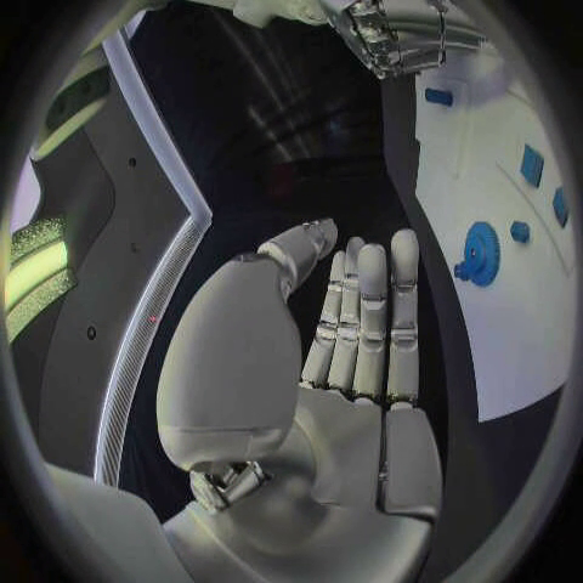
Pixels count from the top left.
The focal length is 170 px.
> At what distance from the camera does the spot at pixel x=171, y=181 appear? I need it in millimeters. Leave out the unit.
1217
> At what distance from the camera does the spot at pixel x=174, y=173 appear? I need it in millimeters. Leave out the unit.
1221
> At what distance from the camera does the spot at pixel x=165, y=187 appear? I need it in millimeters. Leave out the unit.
1184
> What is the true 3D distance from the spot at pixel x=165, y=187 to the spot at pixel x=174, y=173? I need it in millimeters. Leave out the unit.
152
